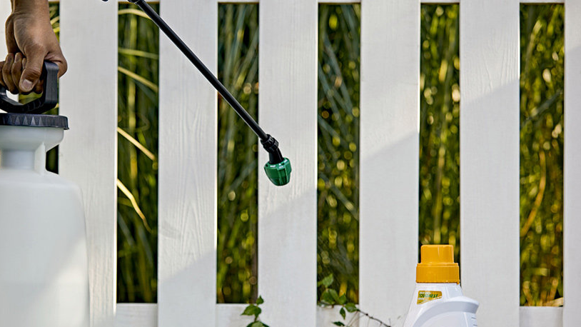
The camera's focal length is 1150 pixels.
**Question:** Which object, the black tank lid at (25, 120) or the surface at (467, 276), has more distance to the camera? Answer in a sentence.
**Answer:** As for the black tank lid at (25, 120) and the surface at (467, 276), the farther away is the surface at (467, 276).

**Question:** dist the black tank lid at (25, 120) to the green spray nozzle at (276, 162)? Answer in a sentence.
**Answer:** The direct distance between the black tank lid at (25, 120) and the green spray nozzle at (276, 162) works out to 37cm.

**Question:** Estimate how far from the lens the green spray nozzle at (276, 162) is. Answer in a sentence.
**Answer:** The distance from the camera to the green spray nozzle at (276, 162) comes out to 169cm.

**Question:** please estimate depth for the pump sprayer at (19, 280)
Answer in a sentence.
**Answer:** The pump sprayer at (19, 280) lies at roughly 156cm from the camera.

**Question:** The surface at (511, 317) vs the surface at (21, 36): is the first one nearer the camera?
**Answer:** No

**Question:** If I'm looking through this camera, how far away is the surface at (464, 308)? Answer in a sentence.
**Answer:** The distance from the camera to the surface at (464, 308) comes out to 163cm.

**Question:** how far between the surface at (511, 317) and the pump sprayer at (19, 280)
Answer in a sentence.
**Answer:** The surface at (511, 317) and the pump sprayer at (19, 280) sit about 79cm from each other.

